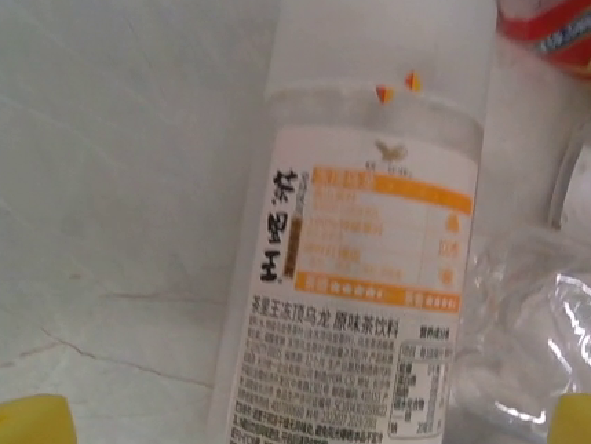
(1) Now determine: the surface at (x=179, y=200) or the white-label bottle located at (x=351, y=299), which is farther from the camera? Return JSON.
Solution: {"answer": "surface at (x=179, y=200)"}
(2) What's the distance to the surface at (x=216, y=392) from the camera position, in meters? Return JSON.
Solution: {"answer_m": 0.134}
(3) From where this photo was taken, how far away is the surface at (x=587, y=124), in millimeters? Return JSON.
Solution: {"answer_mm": 191}
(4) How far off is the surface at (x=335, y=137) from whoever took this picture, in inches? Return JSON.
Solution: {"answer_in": 4.5}
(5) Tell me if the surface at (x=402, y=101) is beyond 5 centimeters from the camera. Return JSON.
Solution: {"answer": true}
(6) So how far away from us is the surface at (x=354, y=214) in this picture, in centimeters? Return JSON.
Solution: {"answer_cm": 11.1}
